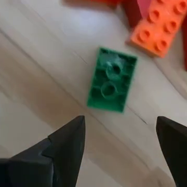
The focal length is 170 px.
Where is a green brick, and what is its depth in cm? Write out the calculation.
Pixel: (112, 79)
Endpoints: (103, 109), (118, 52)
Span in pixels = sqrt((118 - 103)**2 + (109 - 52)**2) = 59 px
Real span ~ 4.7 cm
Depth = focal length * real span / span in pixels = 170 * 4.7 / 59 = 13.5 cm
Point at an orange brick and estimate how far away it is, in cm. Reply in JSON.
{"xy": [162, 26], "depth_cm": 13.2}
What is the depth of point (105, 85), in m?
0.136
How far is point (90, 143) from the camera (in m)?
0.168
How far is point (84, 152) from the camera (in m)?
0.169
